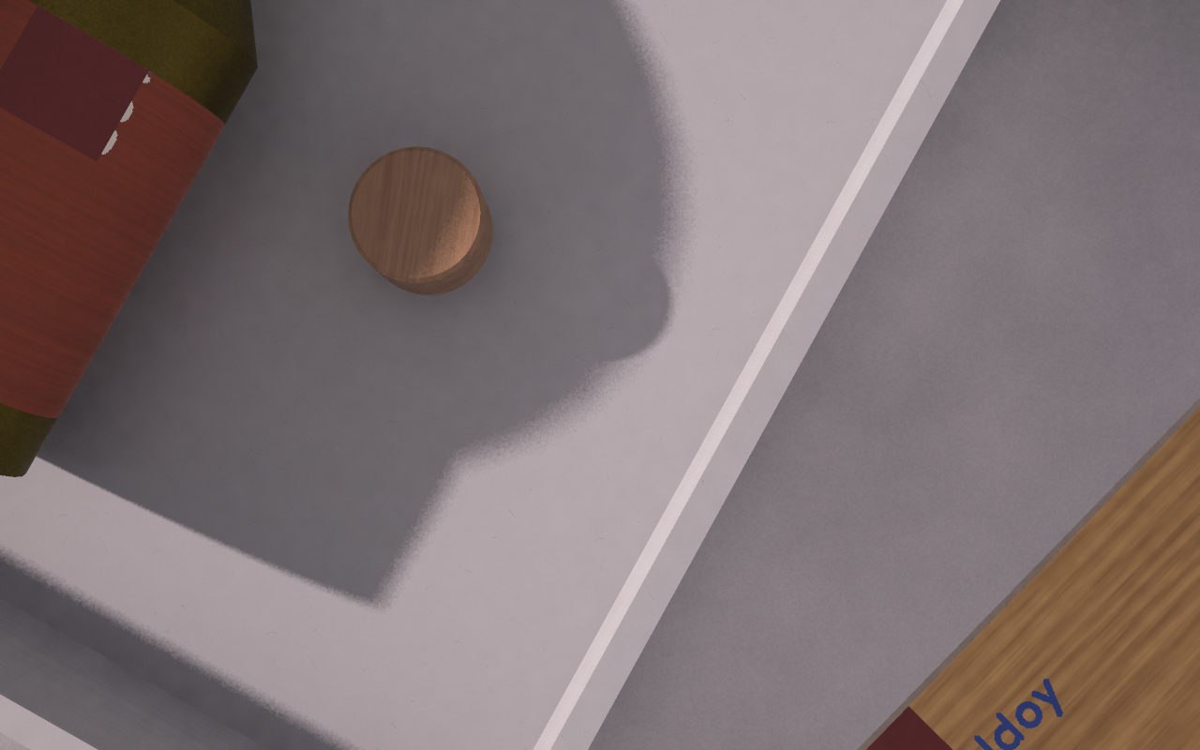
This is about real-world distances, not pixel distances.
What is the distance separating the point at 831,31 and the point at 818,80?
1.2cm

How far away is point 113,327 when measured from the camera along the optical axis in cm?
42.7

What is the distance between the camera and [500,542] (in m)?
0.424

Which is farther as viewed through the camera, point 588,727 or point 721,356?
point 721,356

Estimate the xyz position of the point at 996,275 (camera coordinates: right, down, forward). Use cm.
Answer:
(9.7, -2.4, 43.0)

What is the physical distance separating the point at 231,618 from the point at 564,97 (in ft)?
0.491

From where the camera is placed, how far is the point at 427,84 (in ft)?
1.409

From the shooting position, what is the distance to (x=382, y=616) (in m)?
0.423

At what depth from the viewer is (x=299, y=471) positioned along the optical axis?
425mm

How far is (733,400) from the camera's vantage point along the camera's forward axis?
1.277 ft

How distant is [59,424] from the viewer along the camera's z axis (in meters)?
0.426

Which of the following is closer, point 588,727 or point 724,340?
point 588,727

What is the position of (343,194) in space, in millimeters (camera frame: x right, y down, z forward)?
(-62, -44, 428)

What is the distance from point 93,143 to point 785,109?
6.45 inches

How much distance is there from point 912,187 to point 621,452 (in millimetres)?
96

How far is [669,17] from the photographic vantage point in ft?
1.411

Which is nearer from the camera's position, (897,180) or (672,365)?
(897,180)
